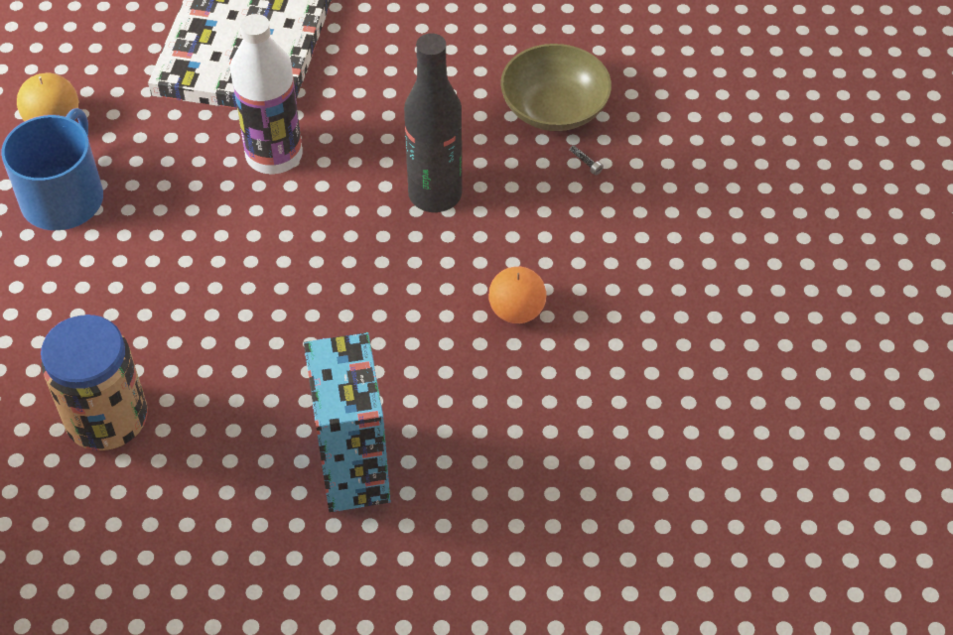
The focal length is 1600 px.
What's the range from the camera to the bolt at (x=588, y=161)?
Close to 1.80 metres.

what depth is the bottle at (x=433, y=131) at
Depth: 1.66 metres.

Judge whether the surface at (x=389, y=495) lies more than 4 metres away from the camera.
nope

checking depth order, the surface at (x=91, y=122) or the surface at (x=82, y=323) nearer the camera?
I'd say the surface at (x=82, y=323).

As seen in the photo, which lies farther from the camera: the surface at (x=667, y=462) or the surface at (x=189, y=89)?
Probably the surface at (x=189, y=89).

